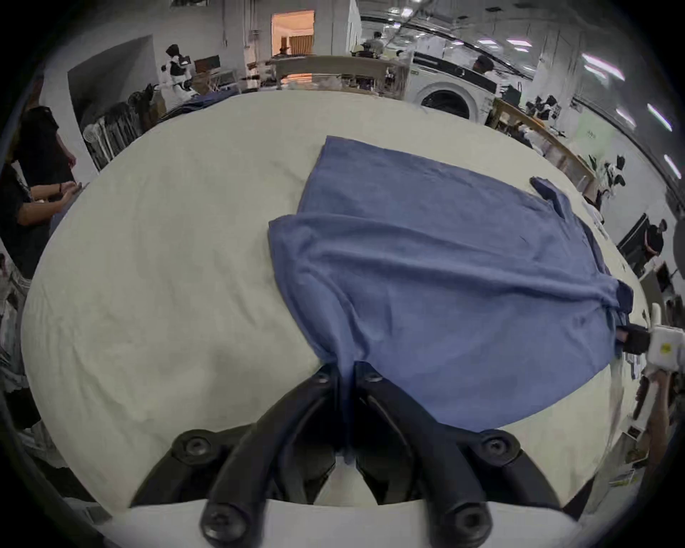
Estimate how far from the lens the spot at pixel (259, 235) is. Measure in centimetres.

16

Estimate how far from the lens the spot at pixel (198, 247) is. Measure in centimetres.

15

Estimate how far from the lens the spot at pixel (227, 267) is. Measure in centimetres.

14

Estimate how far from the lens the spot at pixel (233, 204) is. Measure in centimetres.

18

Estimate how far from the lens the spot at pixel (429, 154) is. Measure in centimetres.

27

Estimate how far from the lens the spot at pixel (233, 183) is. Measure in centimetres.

19

